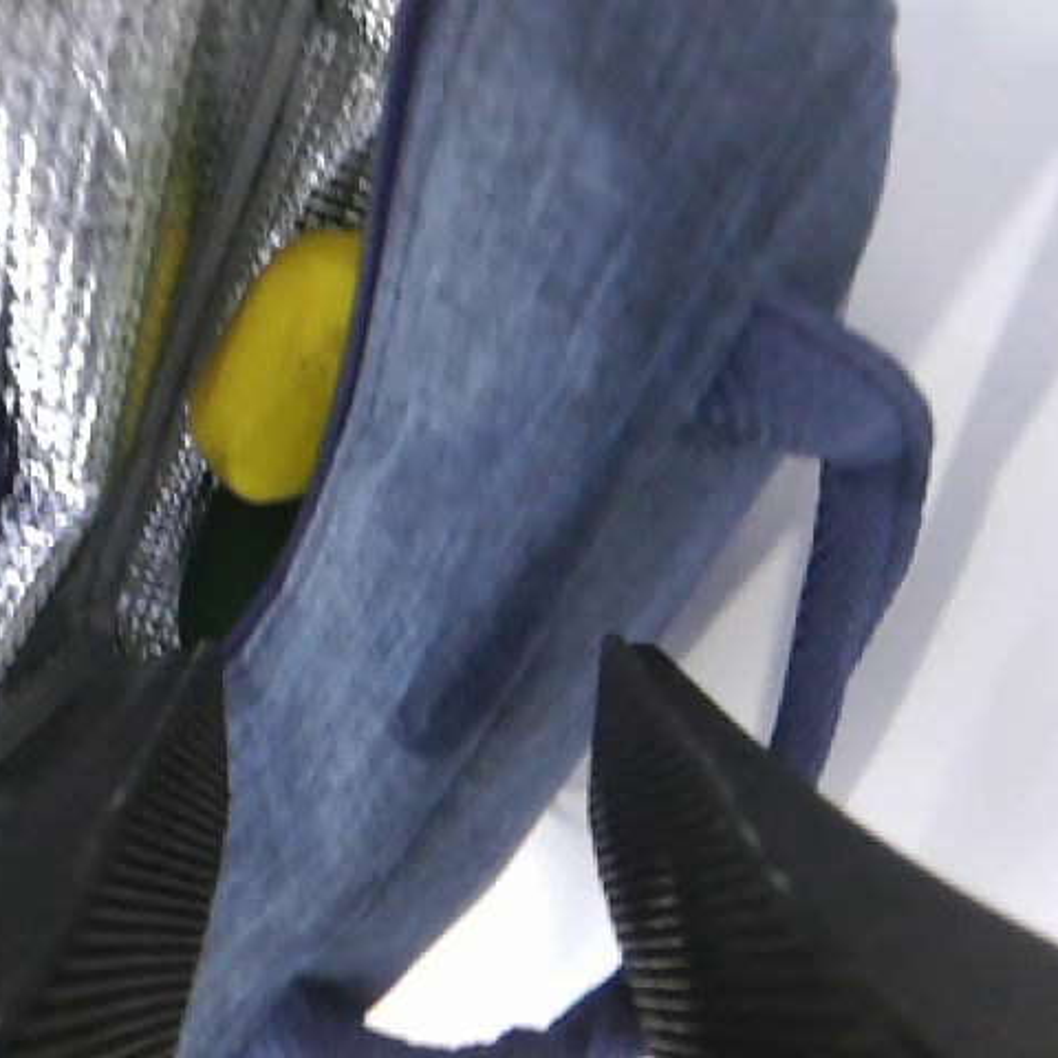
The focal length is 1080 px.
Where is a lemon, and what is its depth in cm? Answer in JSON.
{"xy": [263, 397], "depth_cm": 25.5}
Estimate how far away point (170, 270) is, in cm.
22.8
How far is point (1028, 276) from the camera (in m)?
0.217
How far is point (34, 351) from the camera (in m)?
0.215
